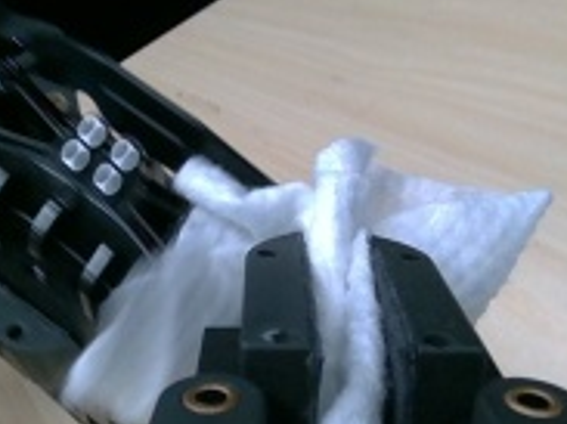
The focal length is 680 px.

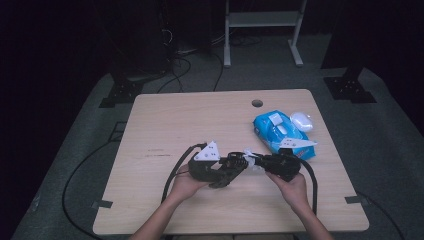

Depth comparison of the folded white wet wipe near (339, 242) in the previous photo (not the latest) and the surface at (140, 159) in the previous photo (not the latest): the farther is the surface at (140, 159) in the previous photo (not the latest).
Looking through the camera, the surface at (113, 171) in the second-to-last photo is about 14.2 cm away.
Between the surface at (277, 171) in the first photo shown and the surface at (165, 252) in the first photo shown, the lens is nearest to the surface at (165, 252) in the first photo shown.
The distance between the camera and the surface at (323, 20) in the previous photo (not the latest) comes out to 48.4 cm.
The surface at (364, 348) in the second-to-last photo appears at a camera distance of 8.6 cm.
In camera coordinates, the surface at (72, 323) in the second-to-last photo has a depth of 13.9 cm.
